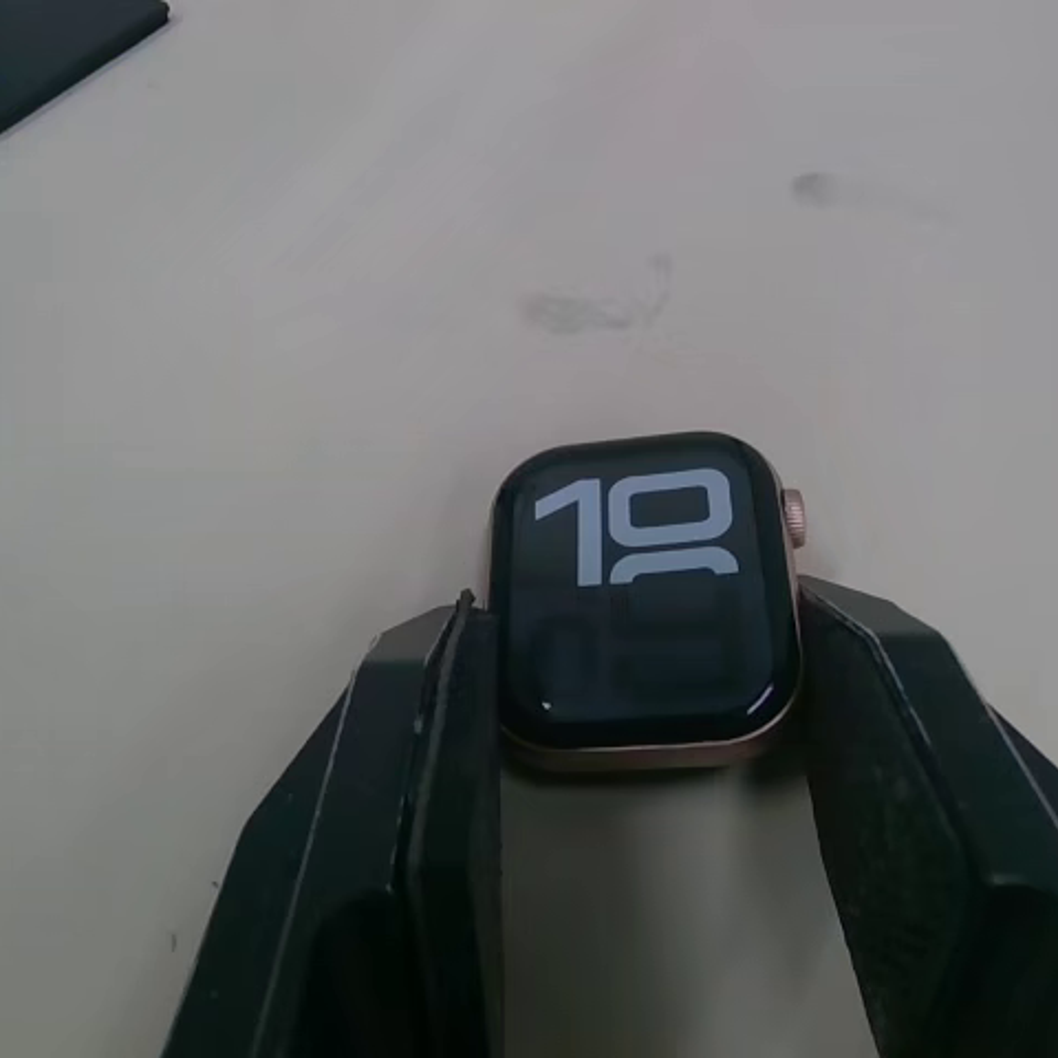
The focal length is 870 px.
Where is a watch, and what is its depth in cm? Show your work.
Location: (640, 594)
Endpoints: (641, 439), (656, 767)
Size in the image = sqrt((656 - 641)^2 + (767 - 439)^2) = 328 px
True size ≈ 3.7 cm
Distance from the camera = focal length * true size / size in the image = 870 * 3.7 / 328 = 9.8 cm
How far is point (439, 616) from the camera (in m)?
0.09
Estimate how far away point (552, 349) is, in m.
0.13
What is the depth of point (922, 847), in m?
0.06
